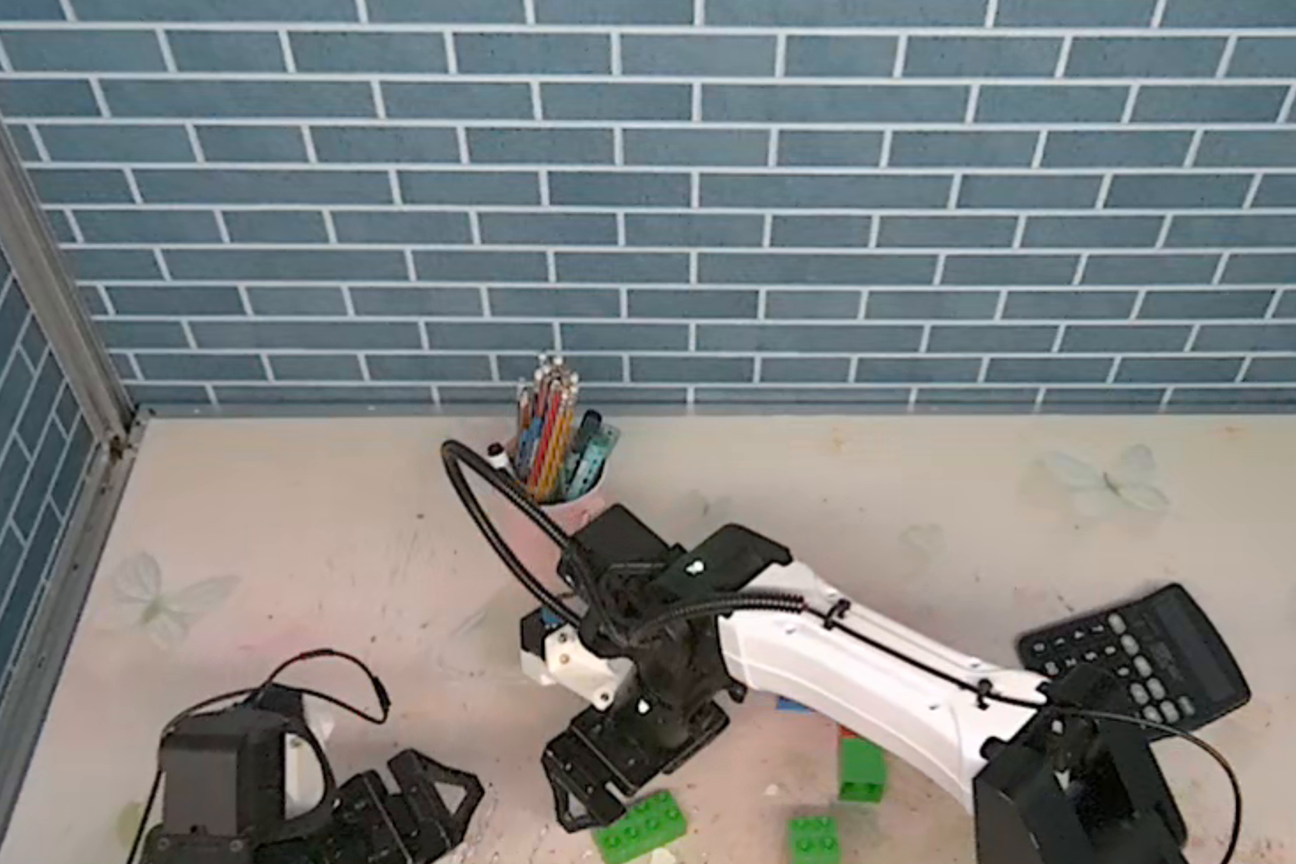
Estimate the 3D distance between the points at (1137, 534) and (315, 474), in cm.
74.3
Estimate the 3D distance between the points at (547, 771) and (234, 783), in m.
0.257
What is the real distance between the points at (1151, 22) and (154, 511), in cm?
91.7
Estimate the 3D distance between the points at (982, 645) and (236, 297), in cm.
72.6
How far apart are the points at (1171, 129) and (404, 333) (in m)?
0.681
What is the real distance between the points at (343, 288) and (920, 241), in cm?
51.1
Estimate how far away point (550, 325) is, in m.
1.199
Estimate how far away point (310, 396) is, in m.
1.267
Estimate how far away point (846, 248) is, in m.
1.126
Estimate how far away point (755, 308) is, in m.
1.177
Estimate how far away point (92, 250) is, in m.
1.122
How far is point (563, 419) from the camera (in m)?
1.013
